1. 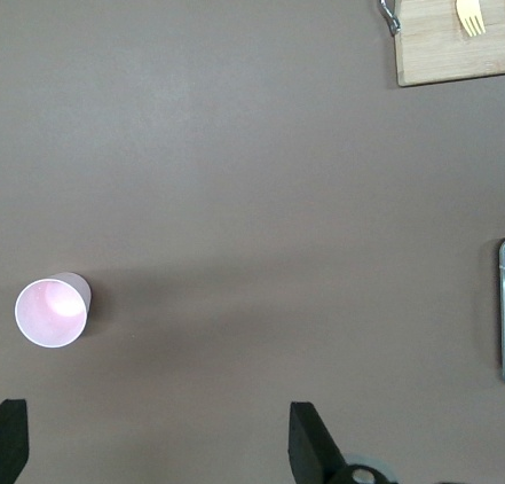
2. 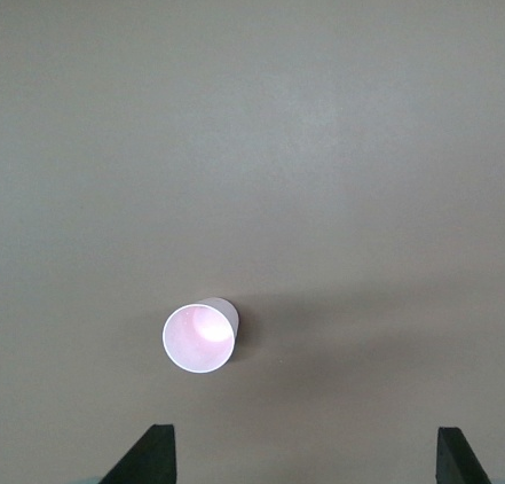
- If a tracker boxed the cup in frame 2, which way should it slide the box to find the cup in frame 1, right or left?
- left
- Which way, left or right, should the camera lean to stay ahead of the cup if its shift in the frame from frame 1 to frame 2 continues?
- right
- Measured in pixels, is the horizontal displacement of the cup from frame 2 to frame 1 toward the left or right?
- left
